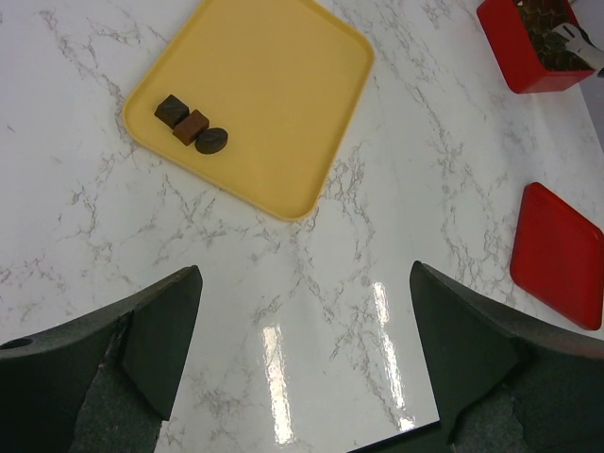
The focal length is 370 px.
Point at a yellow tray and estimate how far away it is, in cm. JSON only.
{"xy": [276, 71], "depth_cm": 45.4}
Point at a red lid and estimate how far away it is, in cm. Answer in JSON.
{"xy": [557, 264], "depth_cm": 56.8}
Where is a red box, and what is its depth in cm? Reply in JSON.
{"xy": [525, 75], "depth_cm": 61.5}
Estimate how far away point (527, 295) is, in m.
0.528
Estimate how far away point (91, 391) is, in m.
0.077
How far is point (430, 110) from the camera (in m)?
0.549
